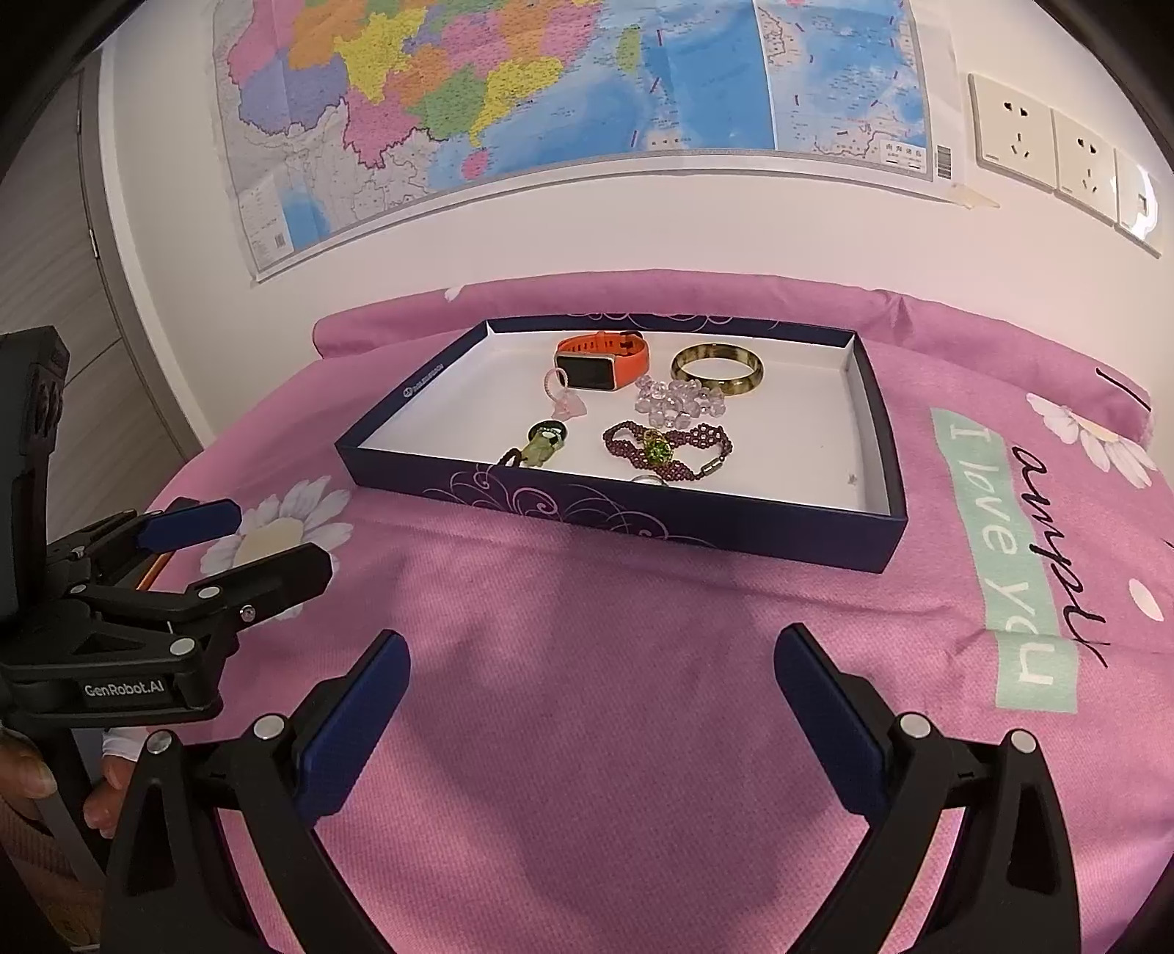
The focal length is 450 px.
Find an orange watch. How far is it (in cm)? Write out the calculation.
Position in the image: (605, 359)
Edges: (555, 360), (649, 360)
Apparent size = 649 − 555 = 94 px
Actual size ≈ 6.2 cm
Depth = focal length × actual size / apparent size = 450 × 6.2 / 94 = 29.7 cm
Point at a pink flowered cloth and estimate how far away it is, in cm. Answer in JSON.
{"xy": [593, 770], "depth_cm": 12.4}
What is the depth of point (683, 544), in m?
0.186
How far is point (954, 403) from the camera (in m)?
0.221
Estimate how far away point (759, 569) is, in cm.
17.0
